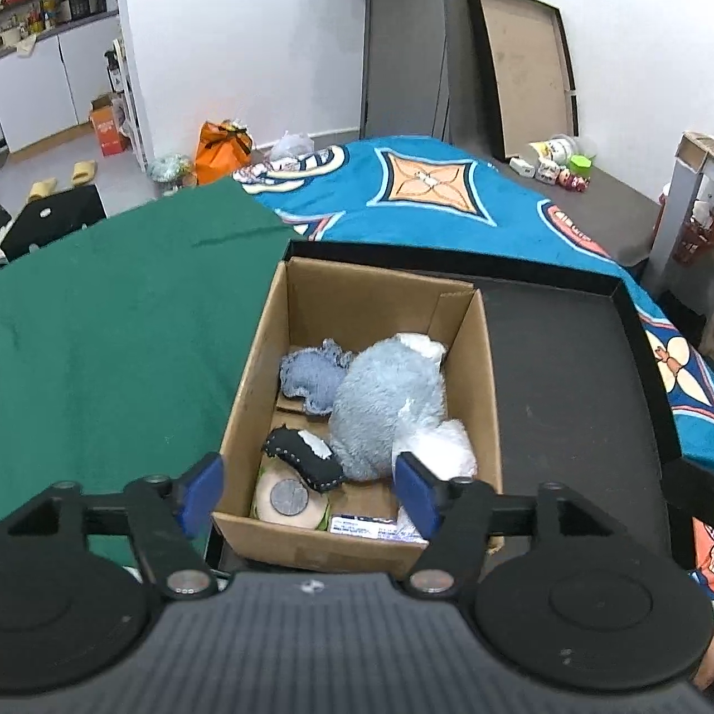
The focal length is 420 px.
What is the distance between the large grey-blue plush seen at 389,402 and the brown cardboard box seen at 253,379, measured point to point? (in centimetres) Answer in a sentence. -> The straight-line distance between the large grey-blue plush seen at 389,402 and the brown cardboard box seen at 253,379 is 8.4 cm.
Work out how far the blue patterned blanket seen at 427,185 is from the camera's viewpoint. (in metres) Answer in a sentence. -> Measured from the camera, the blue patterned blanket seen at 427,185 is 0.579 m away.
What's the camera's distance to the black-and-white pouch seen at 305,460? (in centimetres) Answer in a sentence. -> The black-and-white pouch seen at 305,460 is at a depth of 24.7 cm.
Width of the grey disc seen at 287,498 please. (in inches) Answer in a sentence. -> The span of the grey disc seen at 287,498 from edge to edge is 1.0 in.
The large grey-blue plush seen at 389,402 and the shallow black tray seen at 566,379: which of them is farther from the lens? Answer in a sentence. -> Between the large grey-blue plush seen at 389,402 and the shallow black tray seen at 566,379, the object deeper in the scene is the shallow black tray.
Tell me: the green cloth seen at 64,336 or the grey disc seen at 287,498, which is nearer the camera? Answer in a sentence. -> Between the green cloth seen at 64,336 and the grey disc seen at 287,498, the one more in the foreground is the grey disc.
